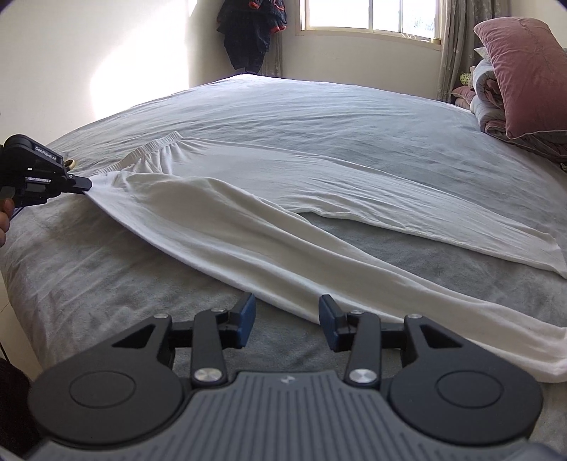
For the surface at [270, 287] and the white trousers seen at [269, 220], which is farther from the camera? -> Between the white trousers seen at [269, 220] and the surface at [270, 287], the one that lies farther from the camera is the white trousers seen at [269, 220].
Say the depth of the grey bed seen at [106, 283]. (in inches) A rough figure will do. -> The depth of the grey bed seen at [106, 283] is 8 inches.
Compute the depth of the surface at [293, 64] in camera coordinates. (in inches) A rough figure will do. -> From the viewpoint of this photo, the surface at [293, 64] is 91 inches away.
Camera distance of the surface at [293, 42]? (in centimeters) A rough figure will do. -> The depth of the surface at [293, 42] is 216 centimeters.
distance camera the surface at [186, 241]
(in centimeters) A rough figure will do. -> In camera coordinates, the surface at [186, 241] has a depth of 23 centimeters.
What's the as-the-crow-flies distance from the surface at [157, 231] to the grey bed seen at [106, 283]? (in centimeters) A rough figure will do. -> From the surface at [157, 231] to the grey bed seen at [106, 283] it is 7 centimeters.
